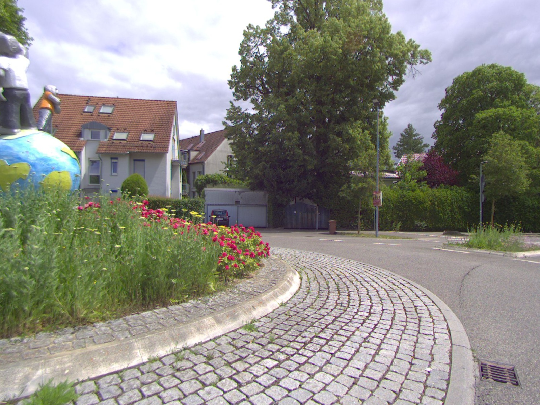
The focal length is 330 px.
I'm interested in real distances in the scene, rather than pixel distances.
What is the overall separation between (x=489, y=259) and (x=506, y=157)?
1806 cm

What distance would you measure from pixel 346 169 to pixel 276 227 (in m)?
7.76

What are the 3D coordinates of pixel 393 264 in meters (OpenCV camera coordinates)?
(3.40, 1.63, 9.10)

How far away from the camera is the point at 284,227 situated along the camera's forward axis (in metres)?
25.3

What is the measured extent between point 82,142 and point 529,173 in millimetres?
37674

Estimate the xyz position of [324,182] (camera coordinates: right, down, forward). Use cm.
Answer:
(449, -155, 2726)

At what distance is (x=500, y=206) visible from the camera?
29472 millimetres

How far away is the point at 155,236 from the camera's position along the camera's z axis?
4.19m

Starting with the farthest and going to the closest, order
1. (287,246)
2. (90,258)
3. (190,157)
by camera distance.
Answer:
(190,157)
(287,246)
(90,258)

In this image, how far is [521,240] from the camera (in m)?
12.8

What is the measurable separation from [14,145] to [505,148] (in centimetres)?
2846

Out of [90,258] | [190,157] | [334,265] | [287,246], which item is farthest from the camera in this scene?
[190,157]

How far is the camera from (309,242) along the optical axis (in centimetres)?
1533

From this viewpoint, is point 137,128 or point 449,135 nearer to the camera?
point 137,128

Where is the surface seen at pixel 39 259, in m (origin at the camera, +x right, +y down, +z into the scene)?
(-2.57, 0.61, 3.72)

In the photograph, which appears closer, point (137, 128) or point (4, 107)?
point (4, 107)

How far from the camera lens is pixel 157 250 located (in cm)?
415

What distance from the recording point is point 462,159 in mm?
31904

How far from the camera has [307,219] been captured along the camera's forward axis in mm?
27083

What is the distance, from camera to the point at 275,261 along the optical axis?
790 centimetres

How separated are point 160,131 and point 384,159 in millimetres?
20319

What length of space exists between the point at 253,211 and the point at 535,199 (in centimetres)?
2590
